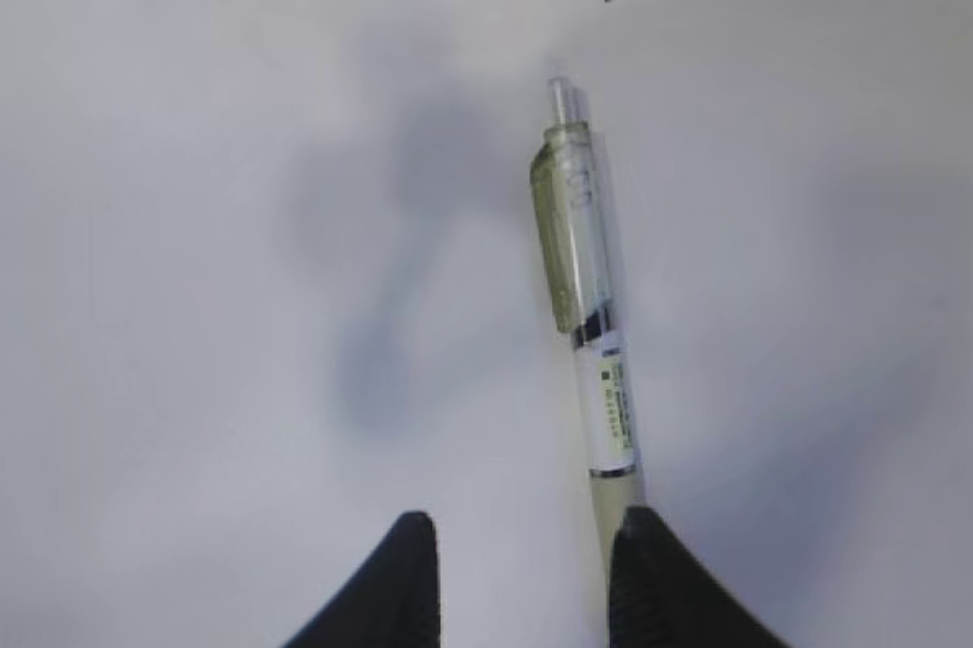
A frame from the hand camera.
Operator: Estimate the left/right move needed to align the gripper with the pale translucent pen at (564, 181).
Robot: My estimate is 1.3 cm to the right.
Operator: Report the depth value at the pale translucent pen at (564, 181).
Robot: Somewhere near 19.7 cm.
Operator: Identify whether the end effector should move up or down in the wrist image to point at the pale translucent pen at (564, 181).
Robot: Looks like up.
